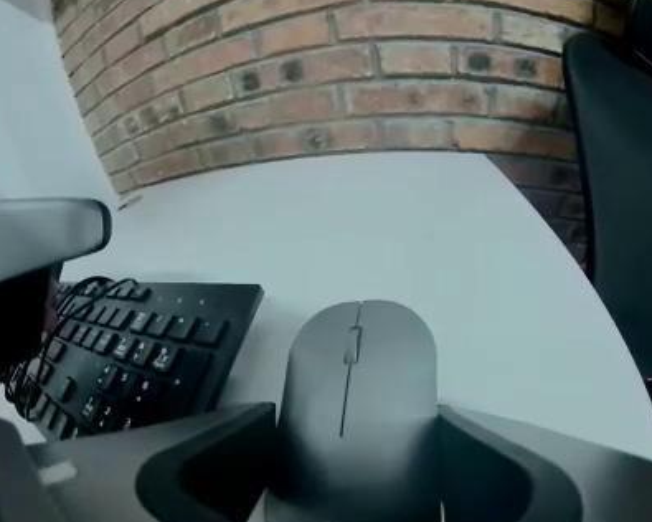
Query: If I'm looking through this camera, how far away is the grey mouse seen at column 352, row 403? A rough figure will do.
Result: 7 centimetres
Query: distance the spot at pixel column 405, row 230 and the keyboard seen at column 142, row 344
A rough figure will do.
Result: 21 centimetres
Query: Quick one: how much further out is the spot at pixel column 405, row 230 than the keyboard seen at column 142, row 344? A rough figure will do.
Result: 10 centimetres
Query: Is the spot at pixel column 519, row 111 at a shallower depth than the spot at pixel column 405, row 478?
Result: no
Query: Give an estimate of the distance between the spot at pixel column 458, row 210 and the grey mouse seen at column 352, row 403. A rough figure will do.
Result: 23 centimetres
Query: Report the depth value at the spot at pixel column 459, row 270. A rough figure will do.
Result: 17 centimetres
Query: How far does the spot at pixel column 458, row 210 lie from the point of view of this shot? A rough figure will do.
Result: 23 centimetres
Query: What's the depth to the spot at pixel column 505, row 149? A rough figure will do.
Result: 35 centimetres
